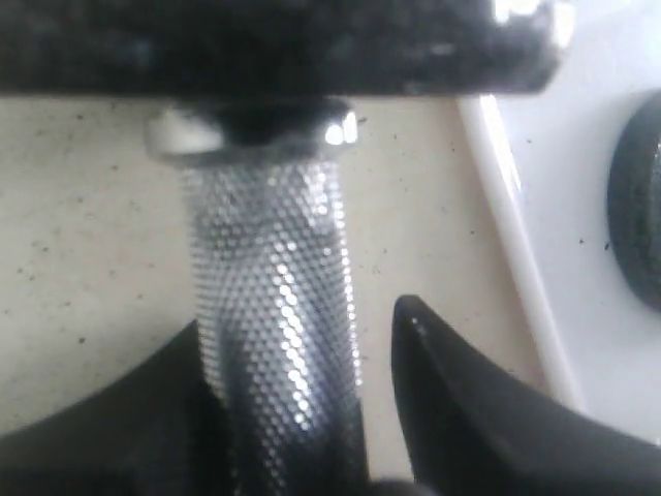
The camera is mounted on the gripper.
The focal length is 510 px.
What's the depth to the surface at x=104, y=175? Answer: The depth is 11.2 cm.
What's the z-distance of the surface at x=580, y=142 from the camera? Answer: Estimated at 16.8 cm.
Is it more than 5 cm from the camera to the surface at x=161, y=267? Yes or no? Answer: yes
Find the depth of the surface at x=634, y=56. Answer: 17.9 cm or so.
